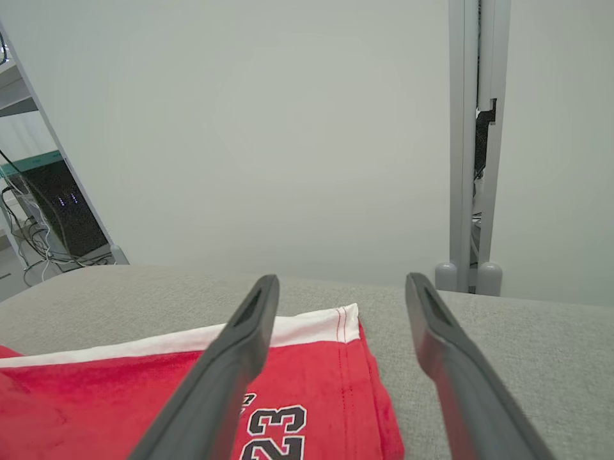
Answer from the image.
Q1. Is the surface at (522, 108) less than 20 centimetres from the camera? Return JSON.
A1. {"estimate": false}

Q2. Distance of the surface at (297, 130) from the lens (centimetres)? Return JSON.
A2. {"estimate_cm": 58.2}

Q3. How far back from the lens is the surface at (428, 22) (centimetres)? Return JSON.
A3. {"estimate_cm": 42.8}

